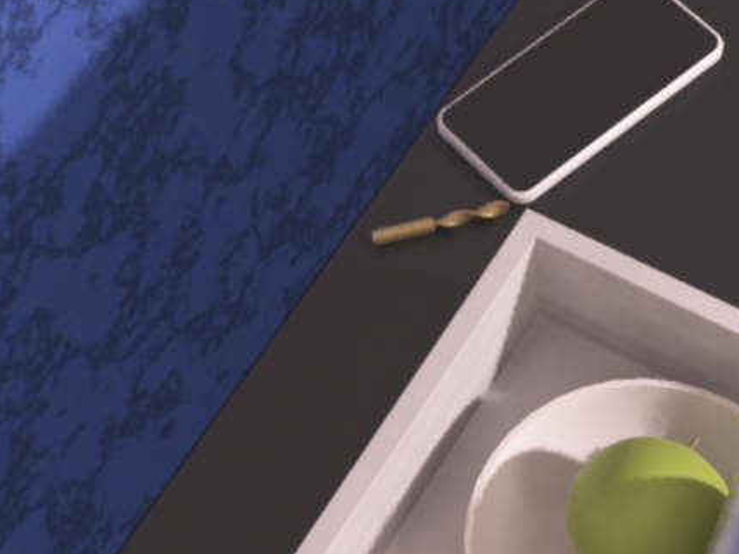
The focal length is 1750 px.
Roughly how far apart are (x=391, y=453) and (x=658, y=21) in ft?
0.99

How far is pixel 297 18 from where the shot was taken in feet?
4.37

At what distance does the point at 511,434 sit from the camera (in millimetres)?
740

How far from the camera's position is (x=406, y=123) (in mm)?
1619

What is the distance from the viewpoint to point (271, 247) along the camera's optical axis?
4.848 ft

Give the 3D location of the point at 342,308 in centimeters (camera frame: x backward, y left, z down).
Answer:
(-82.9, 1.3, 1.5)

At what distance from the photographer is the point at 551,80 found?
87.3 centimetres

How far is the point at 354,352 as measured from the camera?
2.680 feet

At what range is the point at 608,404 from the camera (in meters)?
0.75

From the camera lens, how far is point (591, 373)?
2.611 ft

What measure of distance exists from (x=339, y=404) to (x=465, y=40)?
904 millimetres

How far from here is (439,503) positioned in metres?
0.77

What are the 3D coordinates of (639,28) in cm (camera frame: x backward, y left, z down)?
(-88.3, -13.7, -12.6)

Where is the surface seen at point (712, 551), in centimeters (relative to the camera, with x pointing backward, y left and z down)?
(-65.9, -13.0, 10.4)
